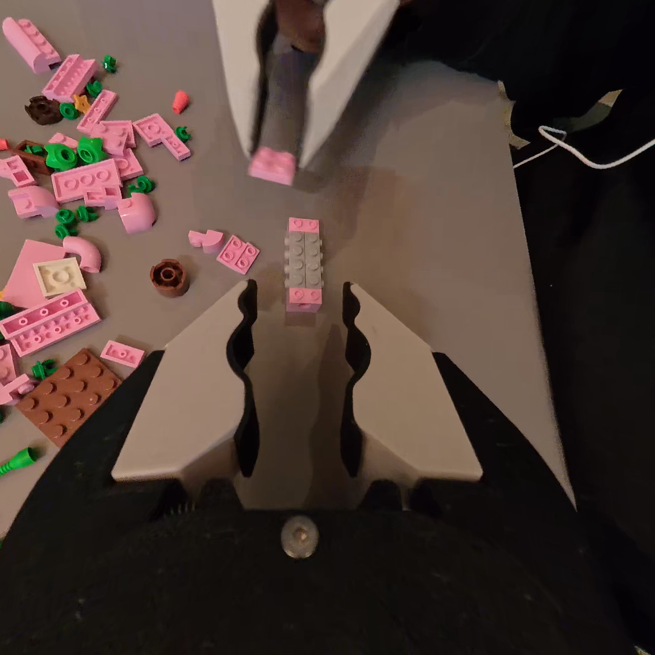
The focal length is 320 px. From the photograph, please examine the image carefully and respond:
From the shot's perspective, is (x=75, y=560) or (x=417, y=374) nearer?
(x=75, y=560)

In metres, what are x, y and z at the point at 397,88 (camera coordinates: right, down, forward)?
(0.050, -0.177, 0.236)

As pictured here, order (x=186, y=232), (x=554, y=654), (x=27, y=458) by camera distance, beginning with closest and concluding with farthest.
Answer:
(x=554, y=654), (x=27, y=458), (x=186, y=232)

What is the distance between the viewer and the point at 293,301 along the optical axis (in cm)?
15.4

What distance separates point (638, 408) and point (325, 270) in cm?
16.3

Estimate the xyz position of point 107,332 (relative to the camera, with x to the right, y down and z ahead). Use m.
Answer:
(-0.101, 0.002, 0.140)

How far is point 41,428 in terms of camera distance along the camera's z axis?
12.0cm

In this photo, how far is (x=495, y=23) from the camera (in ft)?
0.739

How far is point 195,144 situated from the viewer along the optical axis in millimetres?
180

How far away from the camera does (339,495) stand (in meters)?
0.146

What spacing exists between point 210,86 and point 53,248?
139 millimetres

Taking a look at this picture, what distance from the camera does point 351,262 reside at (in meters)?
0.184

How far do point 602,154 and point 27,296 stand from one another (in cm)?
32.7

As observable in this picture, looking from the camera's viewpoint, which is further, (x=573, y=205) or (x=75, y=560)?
(x=573, y=205)

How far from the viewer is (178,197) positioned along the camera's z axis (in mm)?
168

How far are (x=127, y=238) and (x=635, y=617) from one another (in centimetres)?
31.2

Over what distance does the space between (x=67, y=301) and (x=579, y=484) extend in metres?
0.257

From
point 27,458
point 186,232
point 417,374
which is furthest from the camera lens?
point 186,232

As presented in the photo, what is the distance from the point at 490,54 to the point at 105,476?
0.334m

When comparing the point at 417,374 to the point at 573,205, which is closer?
the point at 417,374

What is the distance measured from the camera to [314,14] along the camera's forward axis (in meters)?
0.163

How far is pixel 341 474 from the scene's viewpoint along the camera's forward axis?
14.9cm

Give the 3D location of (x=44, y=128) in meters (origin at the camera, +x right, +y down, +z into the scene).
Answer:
(-0.153, -0.107, 0.159)
